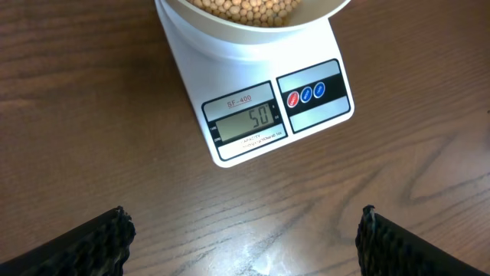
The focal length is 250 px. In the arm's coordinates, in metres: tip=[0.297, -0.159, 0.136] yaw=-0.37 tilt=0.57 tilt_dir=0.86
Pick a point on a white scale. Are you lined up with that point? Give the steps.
White scale: pixel (269, 89)
Spot straight below the gripper: (214, 185)
Gap right in the image ≈ 0.046 m
Gap up in the image ≈ 0.089 m
Image right, in the arm's axes = (cos(yaw), sin(yaw)) = (cos(-0.37), sin(-0.37)) = (0.932, -0.362)
Image up, in the arm's axes = (-sin(yaw), cos(yaw)) = (0.362, 0.932)
Move = gap right × image right + gap up × image up = 0.046 × (0.932, -0.362) + 0.089 × (0.362, 0.932) = (0.075, 0.066) m
New position = tip + move = (0.297, -0.159) + (0.075, 0.066) = (0.372, -0.093) m
Length of the move = √(0.075² + 0.066²) = 0.100 m
Lined up (within 0.02 m)? 0.100 ≥ 0.02, so no
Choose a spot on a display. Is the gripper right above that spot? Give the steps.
Display: pixel (250, 119)
Spot straight below the gripper: (214, 185)
Gap right in the image ≈ 0.029 m
Gap up in the image ≈ 0.061 m
Image right, in the arm's axes = (cos(yaw), sin(yaw)) = (cos(-0.37), sin(-0.37)) = (0.932, -0.362)
Image up, in the arm's axes = (-sin(yaw), cos(yaw)) = (0.362, 0.932)
Move = gap right × image right + gap up × image up = 0.029 × (0.932, -0.362) + 0.061 × (0.362, 0.932) = (0.049, 0.046) m
New position = tip + move = (0.297, -0.159) + (0.049, 0.046) = (0.346, -0.113) m
Length of the move = √(0.049² + 0.046²) = 0.067 m
Lined up (within 0.02 m)? 0.067 ≥ 0.02, so no
